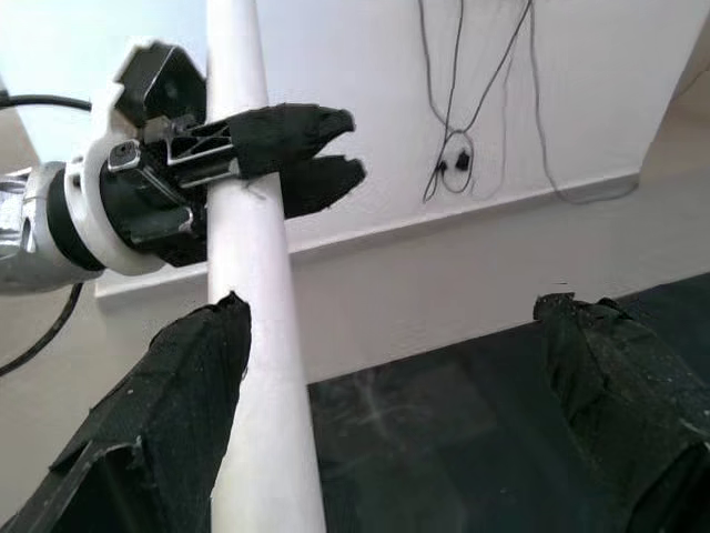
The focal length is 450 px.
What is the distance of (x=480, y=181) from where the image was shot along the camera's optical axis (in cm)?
118.5

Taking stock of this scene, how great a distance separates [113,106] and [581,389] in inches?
7.82

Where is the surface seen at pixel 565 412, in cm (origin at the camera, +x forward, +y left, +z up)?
(9.4, -4.4, -3.1)

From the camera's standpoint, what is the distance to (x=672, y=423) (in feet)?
0.20

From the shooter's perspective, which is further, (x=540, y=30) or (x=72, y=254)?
(x=540, y=30)

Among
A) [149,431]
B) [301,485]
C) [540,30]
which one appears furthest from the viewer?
[540,30]

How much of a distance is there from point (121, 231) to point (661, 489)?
18.7 centimetres

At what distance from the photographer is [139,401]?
0.209 feet

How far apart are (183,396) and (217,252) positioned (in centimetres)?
9.9

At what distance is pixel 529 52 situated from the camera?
1.01 m

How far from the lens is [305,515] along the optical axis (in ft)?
0.46

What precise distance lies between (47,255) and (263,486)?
0.467 feet

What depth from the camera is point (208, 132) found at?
0.18 meters

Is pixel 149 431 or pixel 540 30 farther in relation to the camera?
pixel 540 30

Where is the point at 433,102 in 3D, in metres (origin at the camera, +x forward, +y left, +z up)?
(1.030, -0.181, 0.367)

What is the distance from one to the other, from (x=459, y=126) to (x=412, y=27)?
25.2cm

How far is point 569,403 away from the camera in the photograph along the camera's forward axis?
87 millimetres

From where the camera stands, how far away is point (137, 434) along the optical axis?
59 mm

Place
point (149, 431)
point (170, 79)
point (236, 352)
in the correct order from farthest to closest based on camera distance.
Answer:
point (170, 79), point (236, 352), point (149, 431)

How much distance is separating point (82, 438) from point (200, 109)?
0.638 ft

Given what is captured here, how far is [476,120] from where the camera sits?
3.526 feet

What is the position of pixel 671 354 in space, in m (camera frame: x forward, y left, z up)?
(0.076, -0.054, -0.016)

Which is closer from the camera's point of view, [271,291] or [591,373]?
[591,373]
